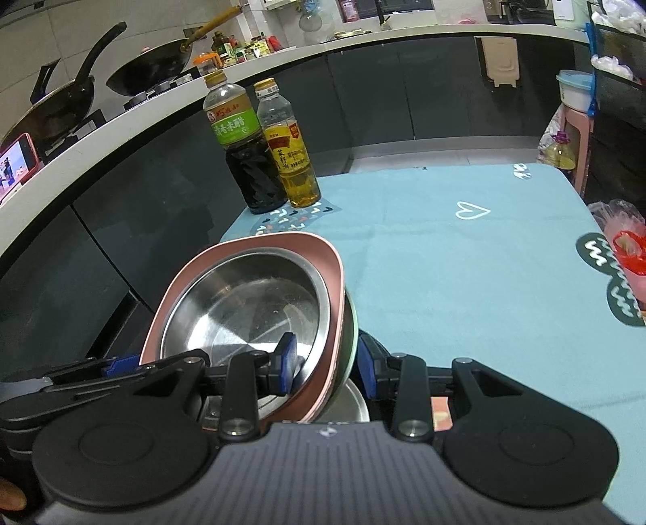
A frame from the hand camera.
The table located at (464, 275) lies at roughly 29.0 cm from the camera.
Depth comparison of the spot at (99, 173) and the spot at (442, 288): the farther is the spot at (99, 173).
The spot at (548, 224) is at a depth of 30.1 cm.
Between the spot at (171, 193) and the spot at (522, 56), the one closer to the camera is the spot at (171, 193).
